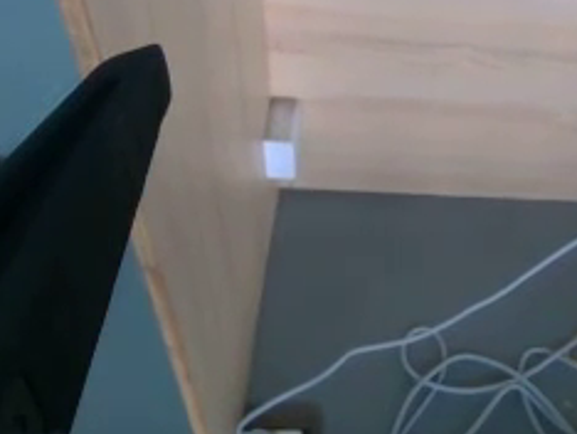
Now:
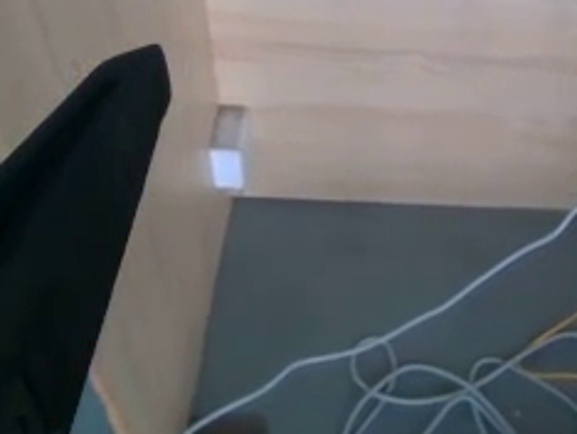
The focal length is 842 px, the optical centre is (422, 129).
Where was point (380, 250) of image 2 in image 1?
[427, 241]
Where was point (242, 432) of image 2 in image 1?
[298, 420]
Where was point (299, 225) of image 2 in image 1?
[346, 217]
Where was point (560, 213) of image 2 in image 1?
out of view
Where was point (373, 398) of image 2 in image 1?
[425, 386]
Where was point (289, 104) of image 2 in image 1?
[341, 96]
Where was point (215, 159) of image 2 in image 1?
[268, 150]
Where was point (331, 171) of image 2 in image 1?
[379, 163]
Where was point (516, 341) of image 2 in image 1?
[564, 332]
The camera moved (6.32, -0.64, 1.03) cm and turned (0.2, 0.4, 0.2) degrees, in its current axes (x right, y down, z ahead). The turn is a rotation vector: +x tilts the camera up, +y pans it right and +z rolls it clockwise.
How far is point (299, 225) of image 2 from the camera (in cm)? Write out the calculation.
Same point in image 1: (346, 217)
Lens distortion: small
Without the rotation = (346, 217) rotated by (-0.2, -0.4, -0.2) degrees = (340, 220)
Shift in x = 340 - 299 = 41 px
Pixels from centre = 340 - 422 = -82 px
Depth = (focal length * move right - pixels from centre * move ahead) / shift = (842 * 6.32 - (-82) * 1.03) / 41 = (5321.44 - (-84.46)) / 41 = 5405.9 / 41 = 131.9 cm
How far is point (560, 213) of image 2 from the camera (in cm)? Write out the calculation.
Same point in image 1: out of view, so can't triangulate
Depth by eye ~ 136.5 cm
